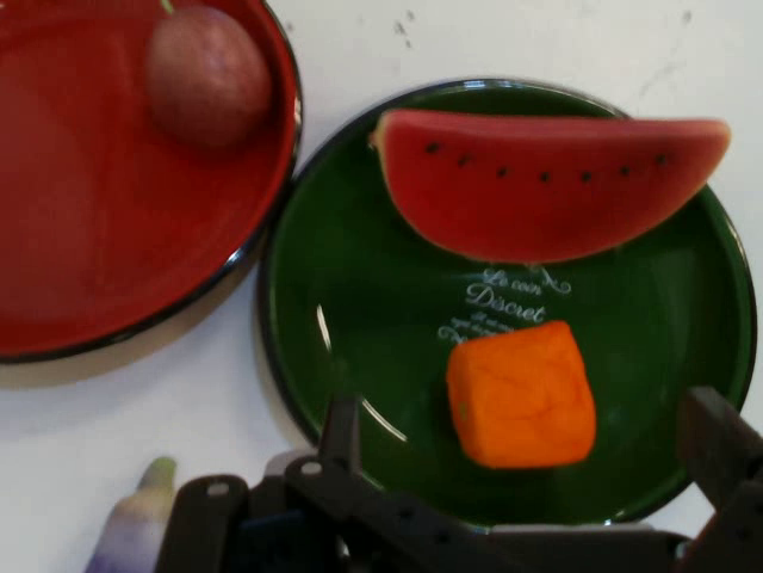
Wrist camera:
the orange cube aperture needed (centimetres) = 6.0
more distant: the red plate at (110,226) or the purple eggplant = red plate
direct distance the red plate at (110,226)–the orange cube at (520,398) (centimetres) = 22.0
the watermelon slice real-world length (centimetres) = 13.7
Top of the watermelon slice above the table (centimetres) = 8.3
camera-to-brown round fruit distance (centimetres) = 33.8
